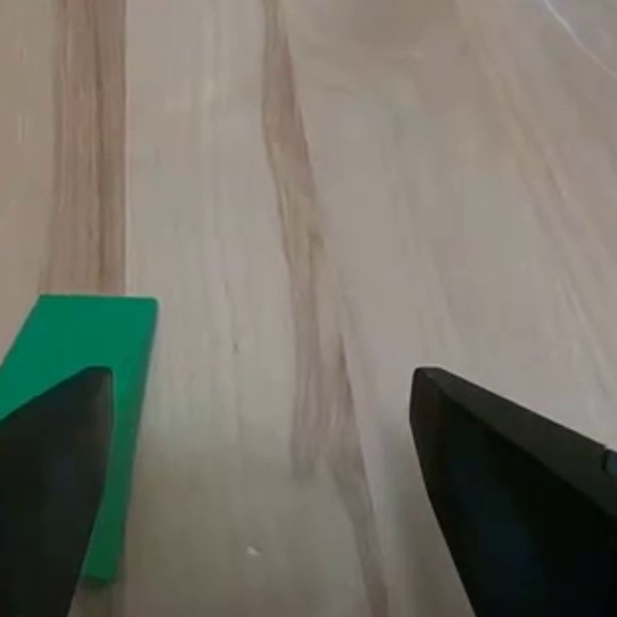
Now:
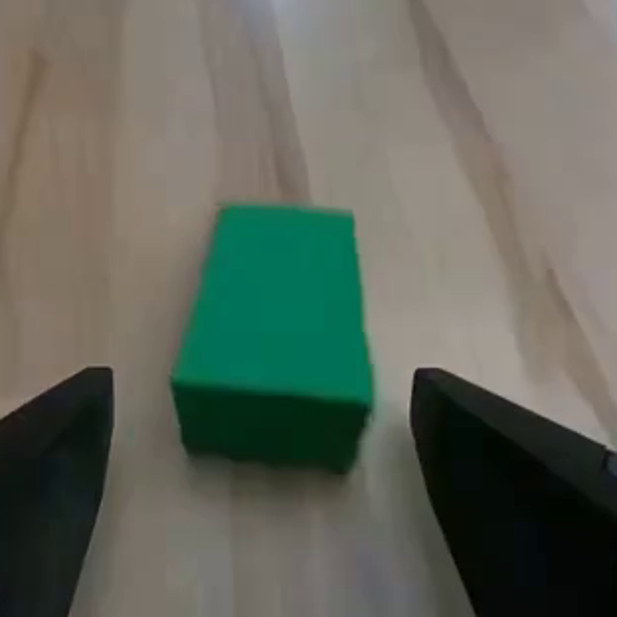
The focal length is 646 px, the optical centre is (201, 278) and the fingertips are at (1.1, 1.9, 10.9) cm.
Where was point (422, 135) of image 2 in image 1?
[246, 199]
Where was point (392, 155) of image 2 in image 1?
[214, 231]
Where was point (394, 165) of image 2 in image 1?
[211, 240]
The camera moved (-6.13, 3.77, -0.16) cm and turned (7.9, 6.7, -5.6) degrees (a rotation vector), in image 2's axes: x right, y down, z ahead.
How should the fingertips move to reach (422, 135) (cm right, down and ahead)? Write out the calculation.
Same point in image 1: (246, 199)
Lens distortion: small
Corrected for the turn = (246, 199) rotated by (-7.9, -6.7, 5.6) degrees = (173, 290)
Parallax in x = 173 - 422 = -249 px
Pixels from centre = 173 - 201 = -28 px
Depth = (focal length * move right - pixels from centre * move ahead) / parallax = (646 * (-6.13) - (-28) * (-0.16)) / (-249) = (-3959.98 - 4.48) / (-249) = -3964.46 / (-249) = 15.9 cm
Right of the camera = (x - centre x) * depth / focal length = (422 - 201) * 15.9 / 646 = 5.4 cm
Down from the camera = (y - centre y) * depth / focal length = (135 - 278) * 15.9 / 646 = -3.5 cm
From the fingertips = (right, down, depth) - fingertips = (5.4, -3.5, 15.9) - (1.1, 1.9, 10.9) = (4.3, -5.4, 5.0) cm
Between the fingers? no
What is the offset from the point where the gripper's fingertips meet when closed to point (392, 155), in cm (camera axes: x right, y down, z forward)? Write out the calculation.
Same point in image 1: (214, 231)
Lens distortion: small
Corrected for the turn = (214, 231) rotated by (-7.9, -6.7, 5.6) degrees = (138, 318)
Parallax in x = 138 - 392 = -254 px
Pixels from centre = 138 - 201 = -63 px
Depth = (focal length * move right - pixels from centre * move ahead) / parallax = (646 * (-6.13) - (-63) * (-0.16)) / (-254) = (-3959.98 - 10.08) / (-254) = -3970.06 / (-254) = 15.6 cm
Right of the camera = (x - centre x) * depth / focal length = (392 - 201) * 15.6 / 646 = 4.6 cm
Down from the camera = (y - centre y) * depth / focal length = (155 - 278) * 15.6 / 646 = -3.0 cm
From the fingertips = (right, down, depth) - fingertips = (4.6, -3.0, 15.6) - (1.1, 1.9, 10.9) = (3.5, -4.9, 4.7) cm
Between the fingers? no
